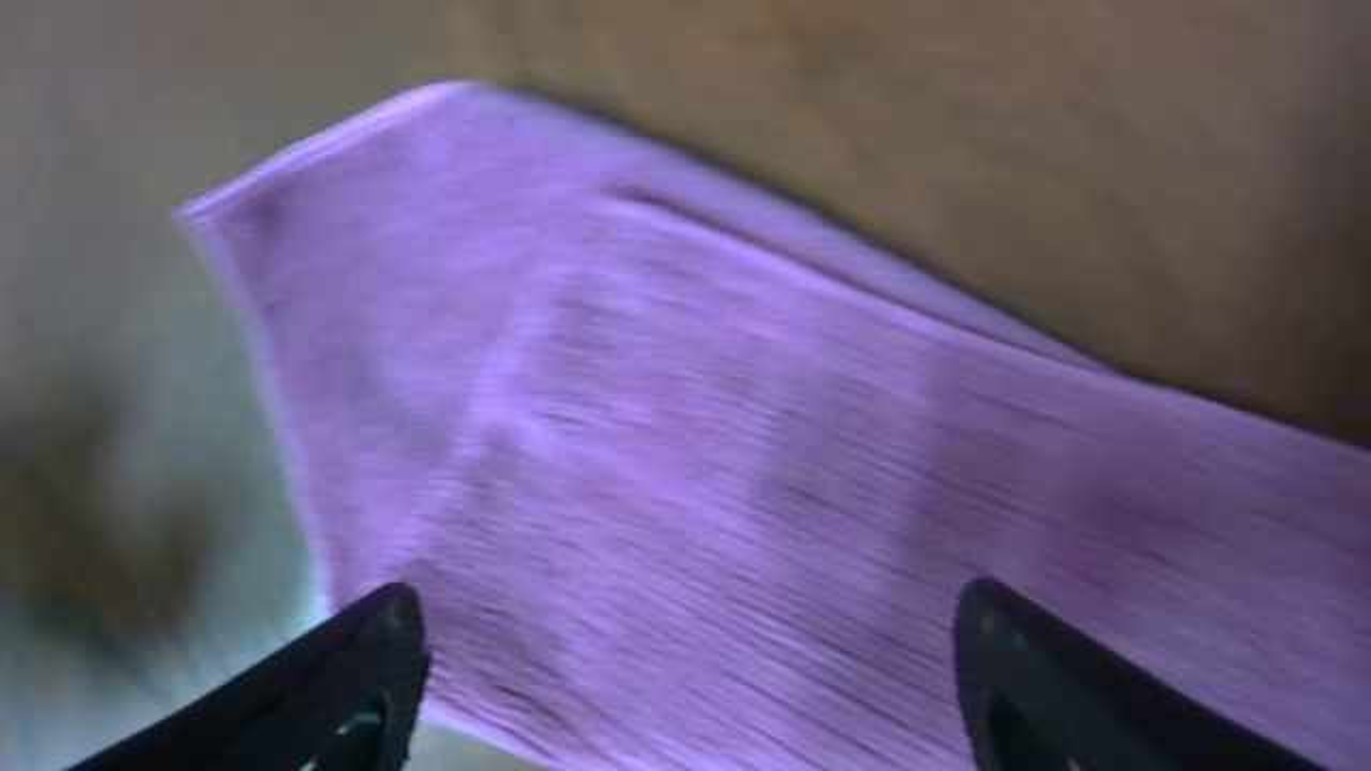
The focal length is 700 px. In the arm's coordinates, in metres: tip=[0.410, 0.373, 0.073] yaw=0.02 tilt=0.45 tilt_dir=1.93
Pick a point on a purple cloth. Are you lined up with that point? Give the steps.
Purple cloth: at (658, 427)
Going straight down, the gripper lands at: (730, 521)
Offset right in the image ≈ -0.018 m
Offset up in the image ≈ 0.023 m
Image right, in the arm's axes = (cos(yaw), sin(yaw)) = (cos(0.02), sin(0.02)) = (1.000, 0.020)
Image up, in the arm's axes = (-sin(yaw), cos(yaw)) = (-0.020, 1.000)
Move = offset right * image right + offset up * image up = -0.018 * (1.000, 0.020) + 0.023 * (-0.020, 1.000) = (-0.018, 0.023) m
New position = tip + move = (0.410, 0.373) + (-0.018, 0.023) = (0.392, 0.396) m
Length of the move = sqrt((-0.018)^2 + 0.023^2) = 0.029 m
Lined up (within 0.02 m)? 0.029 >= 0.02, so no
